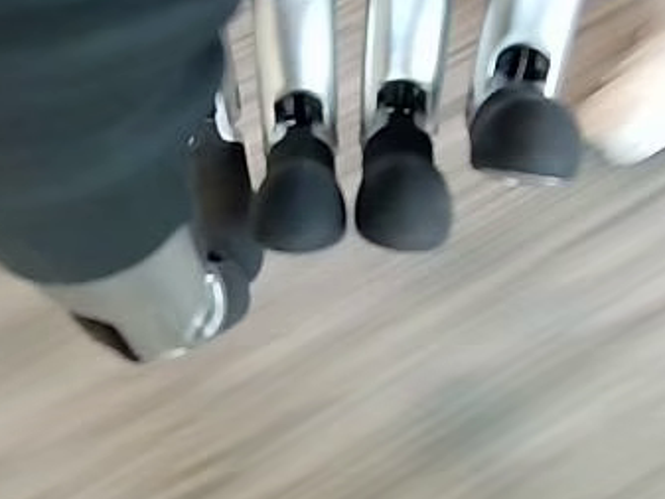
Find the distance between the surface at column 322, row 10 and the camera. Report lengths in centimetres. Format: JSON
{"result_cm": 13.0}
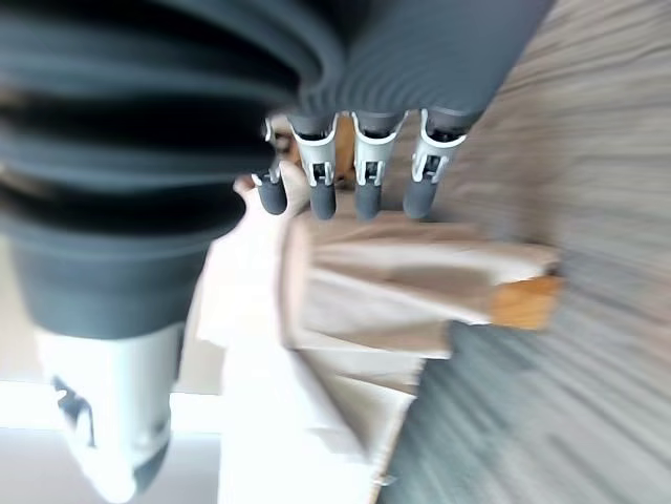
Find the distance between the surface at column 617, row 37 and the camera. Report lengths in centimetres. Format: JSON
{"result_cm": 55.3}
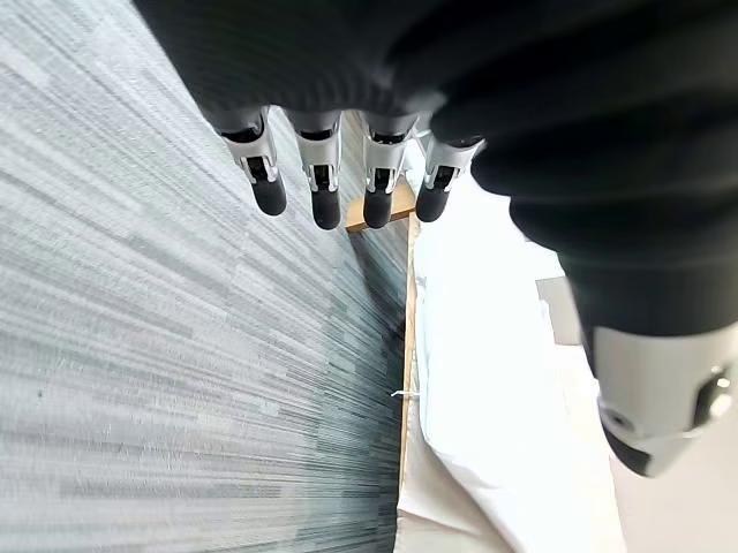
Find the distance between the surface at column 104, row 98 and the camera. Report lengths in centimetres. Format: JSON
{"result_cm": 55.4}
